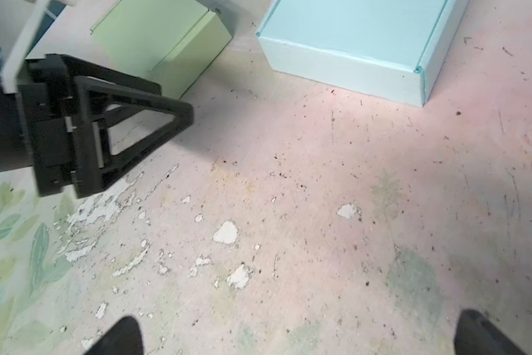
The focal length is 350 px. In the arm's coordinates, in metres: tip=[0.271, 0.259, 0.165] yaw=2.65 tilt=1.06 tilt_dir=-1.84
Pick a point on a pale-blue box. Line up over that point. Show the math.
Pale-blue box: pixel (359, 25)
Where the gripper would land: (383, 349)
Gap right in the image ≈ 0.019 m (measured parallel to the ground, though from here the point appears left of the landing spot)
Gap up in the image ≈ 0.203 m
Image right, in the arm's axes = (cos(yaw), sin(yaw)) = (cos(2.65), sin(2.65)) = (-0.882, 0.472)
Image up, in the arm's axes = (-sin(yaw), cos(yaw)) = (-0.472, -0.882)
Move = gap right × image right + gap up × image up = 0.019 × (-0.882, 0.472) + 0.203 × (-0.472, -0.882) = (-0.113, -0.170) m
Goal = tip + move = (0.271, 0.259) + (-0.113, -0.170) = (0.158, 0.089) m
Distance to move = √((-0.113)² + (-0.170)²) = 0.204 m
Lined up already (within 0.02 m)? 0.204 ≥ 0.02, so no
